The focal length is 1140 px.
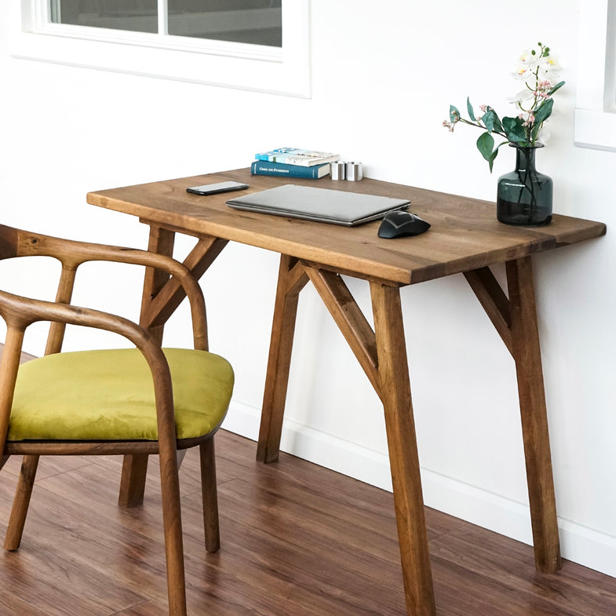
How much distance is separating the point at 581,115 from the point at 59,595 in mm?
1480

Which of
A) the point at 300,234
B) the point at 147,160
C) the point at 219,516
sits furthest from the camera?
the point at 147,160

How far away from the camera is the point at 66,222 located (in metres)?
3.73

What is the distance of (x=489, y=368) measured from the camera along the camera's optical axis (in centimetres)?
266

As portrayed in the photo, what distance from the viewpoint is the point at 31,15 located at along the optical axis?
3.73m

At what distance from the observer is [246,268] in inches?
125

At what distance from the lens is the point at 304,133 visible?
9.70ft

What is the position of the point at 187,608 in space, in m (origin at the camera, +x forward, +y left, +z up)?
(2.32, 0.25, -0.61)

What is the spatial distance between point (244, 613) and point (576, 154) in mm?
1178

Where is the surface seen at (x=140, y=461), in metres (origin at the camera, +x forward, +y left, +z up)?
(2.74, 0.40, -0.37)

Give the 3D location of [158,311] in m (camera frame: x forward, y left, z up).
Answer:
(2.58, 0.34, -0.01)

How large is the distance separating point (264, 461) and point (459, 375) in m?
0.64

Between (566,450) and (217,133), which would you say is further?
(217,133)

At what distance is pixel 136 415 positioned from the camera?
208 cm

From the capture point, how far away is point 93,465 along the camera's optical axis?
3057mm

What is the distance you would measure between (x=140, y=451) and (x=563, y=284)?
99 centimetres

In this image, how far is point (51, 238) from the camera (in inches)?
94.5

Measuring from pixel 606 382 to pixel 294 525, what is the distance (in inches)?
31.8

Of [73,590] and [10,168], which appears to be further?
[10,168]

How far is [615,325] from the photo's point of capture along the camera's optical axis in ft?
7.87

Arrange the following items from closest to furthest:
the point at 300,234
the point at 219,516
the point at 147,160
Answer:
the point at 300,234 < the point at 219,516 < the point at 147,160

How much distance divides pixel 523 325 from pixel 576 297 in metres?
0.15

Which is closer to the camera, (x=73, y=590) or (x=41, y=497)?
(x=73, y=590)
